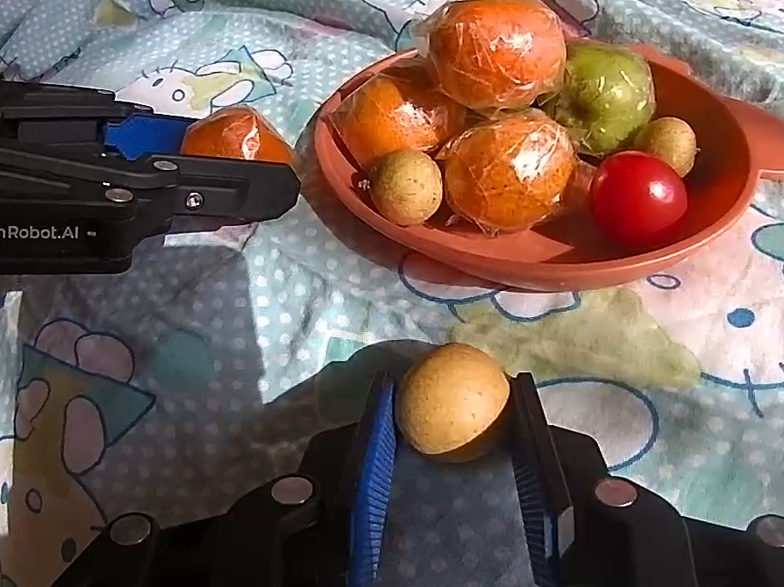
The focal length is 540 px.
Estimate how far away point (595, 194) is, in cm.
14.7
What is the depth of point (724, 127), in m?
0.157
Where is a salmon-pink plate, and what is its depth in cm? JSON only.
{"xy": [720, 204], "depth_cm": 13.2}
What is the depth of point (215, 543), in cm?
7.0
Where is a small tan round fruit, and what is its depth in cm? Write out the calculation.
Pixel: (454, 412)
Endpoints: (402, 432), (498, 362)
Apparent size = sqrt((498 - 402)^2 + (432 - 362)^2) = 119 px
Real size ≈ 2.5 cm
Distance from the camera = focal length * real size / apparent size = 540 * 2.5 / 119 = 11.3 cm
